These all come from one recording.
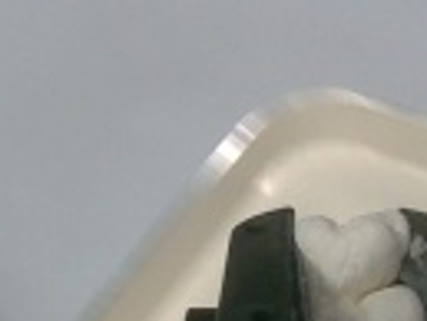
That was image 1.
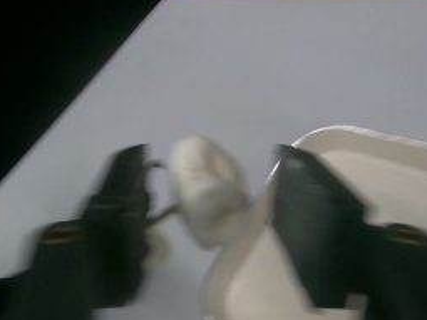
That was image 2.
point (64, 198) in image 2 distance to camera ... 0.36m.
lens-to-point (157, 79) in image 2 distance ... 0.40m.
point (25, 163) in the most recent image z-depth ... 0.43m.
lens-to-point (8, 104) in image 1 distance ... 0.33m.
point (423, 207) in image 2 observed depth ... 0.21m.
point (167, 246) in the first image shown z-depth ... 0.23m.
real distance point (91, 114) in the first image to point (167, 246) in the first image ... 0.10m.
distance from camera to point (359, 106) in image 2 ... 0.27m.
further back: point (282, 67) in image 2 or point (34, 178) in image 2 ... Point (34, 178) in image 2.
